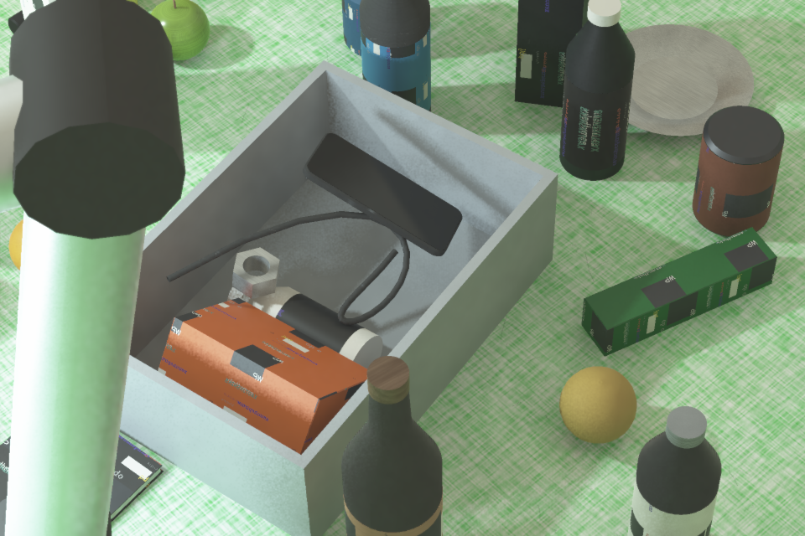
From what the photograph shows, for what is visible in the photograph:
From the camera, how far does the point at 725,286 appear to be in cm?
174.3

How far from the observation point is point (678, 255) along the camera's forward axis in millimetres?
1805

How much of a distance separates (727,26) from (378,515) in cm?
80.5

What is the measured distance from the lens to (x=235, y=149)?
173.8 cm

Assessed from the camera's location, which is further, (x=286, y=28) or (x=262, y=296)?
(x=286, y=28)

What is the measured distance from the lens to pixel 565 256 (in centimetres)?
180.6

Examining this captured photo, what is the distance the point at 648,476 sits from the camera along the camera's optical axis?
4.854ft

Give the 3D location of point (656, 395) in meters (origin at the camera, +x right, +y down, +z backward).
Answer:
(0.225, 0.113, -1.702)

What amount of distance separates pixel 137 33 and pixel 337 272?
76.1 centimetres

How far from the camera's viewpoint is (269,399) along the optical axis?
1.59m

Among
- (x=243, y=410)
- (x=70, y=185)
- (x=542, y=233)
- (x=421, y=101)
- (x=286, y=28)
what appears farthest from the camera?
(x=286, y=28)

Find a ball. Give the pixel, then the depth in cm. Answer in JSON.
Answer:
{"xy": [598, 404], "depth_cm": 162.3}

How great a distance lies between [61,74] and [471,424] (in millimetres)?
749

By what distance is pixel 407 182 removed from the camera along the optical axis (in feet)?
5.75

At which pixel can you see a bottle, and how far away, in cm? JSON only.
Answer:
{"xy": [597, 95], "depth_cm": 177.5}

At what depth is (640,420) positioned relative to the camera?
1.69 metres

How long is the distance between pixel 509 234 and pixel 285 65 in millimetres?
411

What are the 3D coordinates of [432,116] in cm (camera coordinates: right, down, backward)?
(2.7, -13.9, -175.9)

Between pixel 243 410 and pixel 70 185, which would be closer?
pixel 70 185
